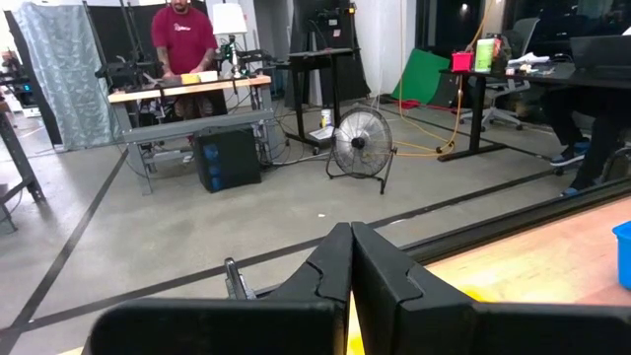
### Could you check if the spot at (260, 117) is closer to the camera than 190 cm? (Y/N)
N

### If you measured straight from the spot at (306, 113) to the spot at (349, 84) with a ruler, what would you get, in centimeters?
About 130 cm apart.

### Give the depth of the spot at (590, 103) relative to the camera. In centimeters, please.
197 cm, roughly.

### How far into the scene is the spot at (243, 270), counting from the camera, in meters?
Looks like 1.64 m.

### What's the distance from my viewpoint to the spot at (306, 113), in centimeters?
Depth: 393 cm.

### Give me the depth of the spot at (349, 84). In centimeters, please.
Maybe 487 cm.

